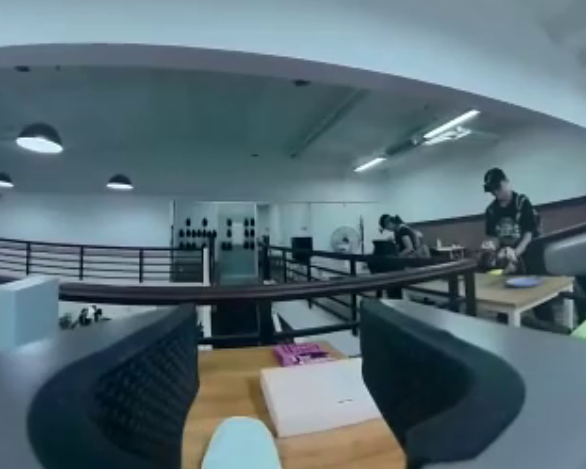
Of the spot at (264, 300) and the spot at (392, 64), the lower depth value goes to the spot at (264, 300).
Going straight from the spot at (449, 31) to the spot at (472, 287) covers 6.1 feet.
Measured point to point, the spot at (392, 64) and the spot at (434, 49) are 1.6 feet apart.
